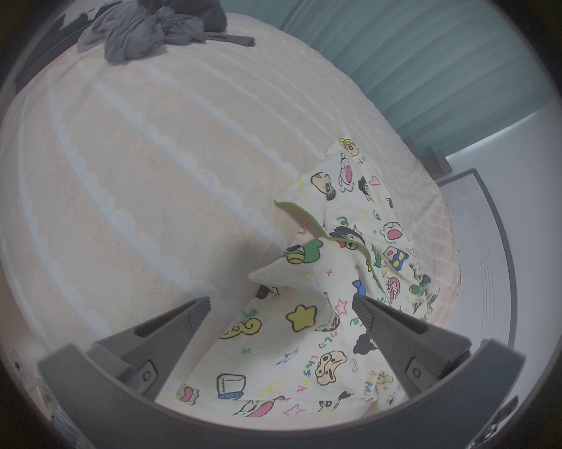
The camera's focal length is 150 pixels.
Looking at the surface at (257, 307) and the surface at (248, 117), what sits nearer the lens is the surface at (257, 307).
Seen from the camera, the surface at (190, 173) lies at a depth of 5 inches.
Seen from the camera, the surface at (218, 315) lies at a depth of 4 inches.
The surface at (236, 163) sits 6 inches from the camera.
Checking the surface at (209, 342) against the surface at (288, 201), the one with less depth is the surface at (209, 342).
The surface at (257, 307) and the surface at (236, 163) are 5 inches apart.
